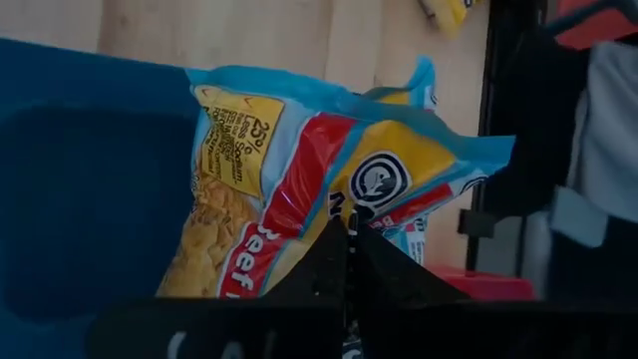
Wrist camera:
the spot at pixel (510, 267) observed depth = 38cm
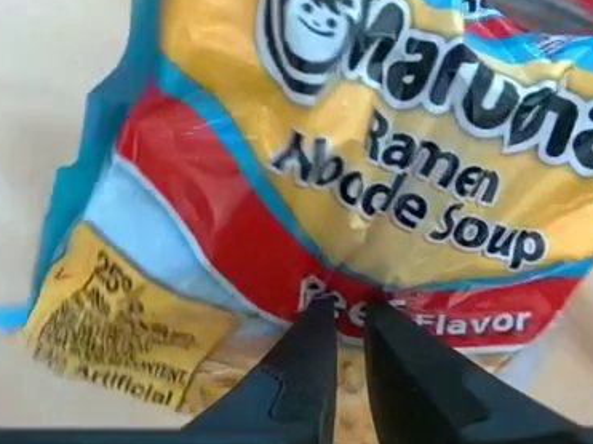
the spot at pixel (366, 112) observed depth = 9cm
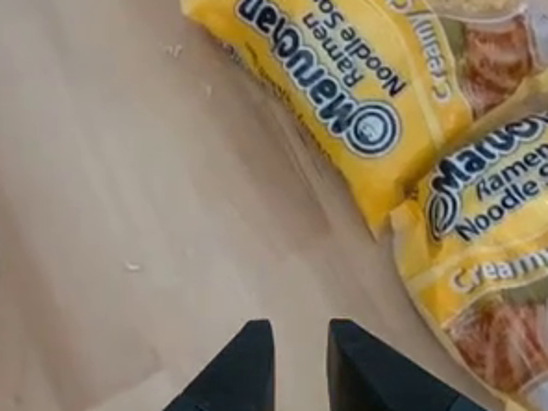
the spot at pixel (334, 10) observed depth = 27cm
